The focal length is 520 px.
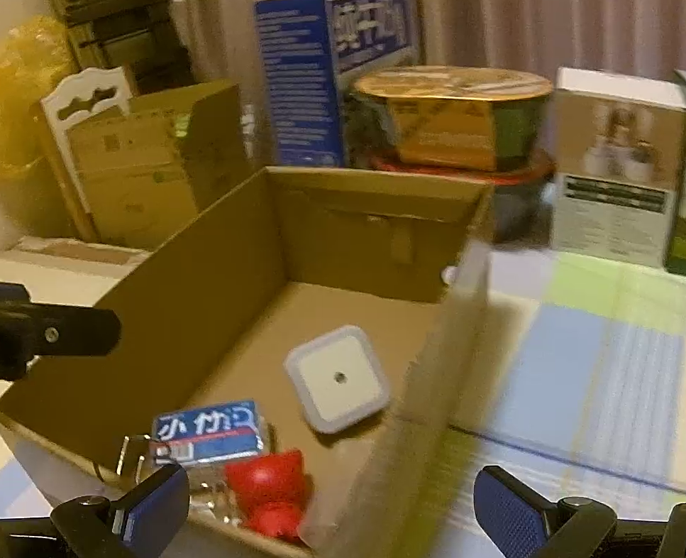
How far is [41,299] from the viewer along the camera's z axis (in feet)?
3.846

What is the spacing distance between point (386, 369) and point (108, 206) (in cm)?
113.8

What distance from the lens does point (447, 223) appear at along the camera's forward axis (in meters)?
0.439

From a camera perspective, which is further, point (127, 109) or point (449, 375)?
point (127, 109)

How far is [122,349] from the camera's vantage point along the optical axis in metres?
0.346

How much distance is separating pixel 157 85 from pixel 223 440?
68.97 inches

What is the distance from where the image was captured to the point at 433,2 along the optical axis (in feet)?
4.252

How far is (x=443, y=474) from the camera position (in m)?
0.336

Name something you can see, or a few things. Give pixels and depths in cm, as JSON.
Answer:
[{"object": "white square night light", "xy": [338, 380], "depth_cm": 36.9}, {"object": "red figurine", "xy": [272, 490], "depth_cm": 29.5}, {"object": "blue card pack", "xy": [208, 430], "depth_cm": 34.6}, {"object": "open cardboard box", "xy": [206, 258], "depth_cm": 42.7}]

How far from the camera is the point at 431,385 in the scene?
260mm

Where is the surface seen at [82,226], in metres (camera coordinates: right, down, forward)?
(-0.733, -0.166, 1.376)

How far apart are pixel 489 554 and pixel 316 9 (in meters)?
0.506

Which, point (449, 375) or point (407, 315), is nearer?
point (449, 375)

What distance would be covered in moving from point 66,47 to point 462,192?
1.450 meters

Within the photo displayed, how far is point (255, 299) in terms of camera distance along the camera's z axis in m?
0.501

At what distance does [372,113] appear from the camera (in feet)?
1.779

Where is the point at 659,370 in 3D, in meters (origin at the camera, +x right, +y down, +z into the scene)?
(0.267, 0.069, 0.385)

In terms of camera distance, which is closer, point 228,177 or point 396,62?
point 396,62
